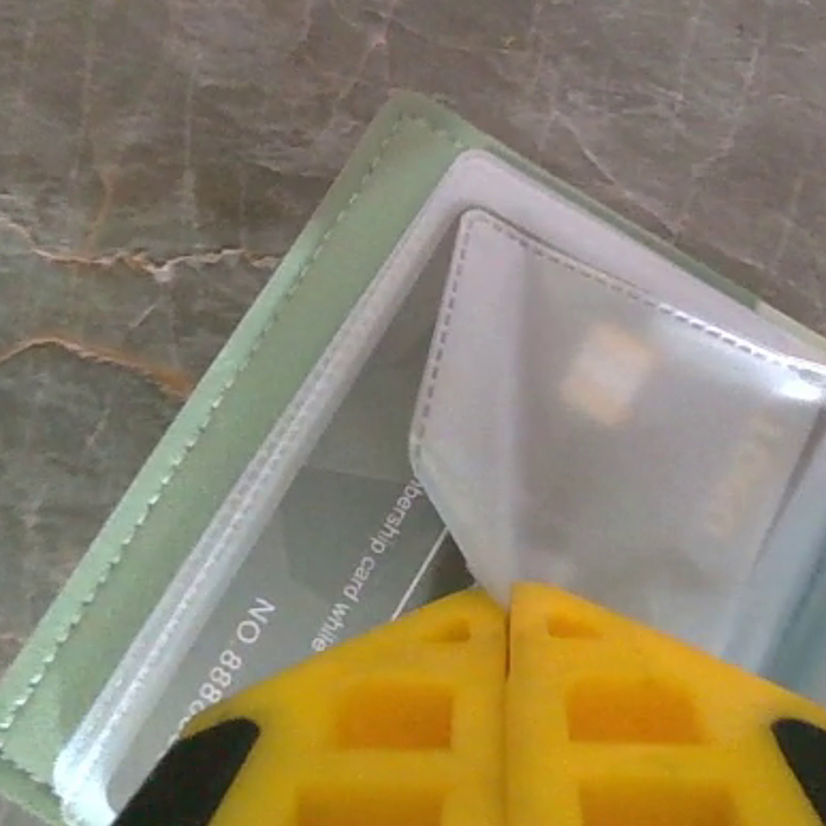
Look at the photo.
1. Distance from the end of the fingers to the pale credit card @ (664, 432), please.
About 3.0 centimeters
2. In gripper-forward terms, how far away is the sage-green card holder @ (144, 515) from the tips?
About 2.3 centimeters
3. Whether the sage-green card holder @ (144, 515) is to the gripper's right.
No
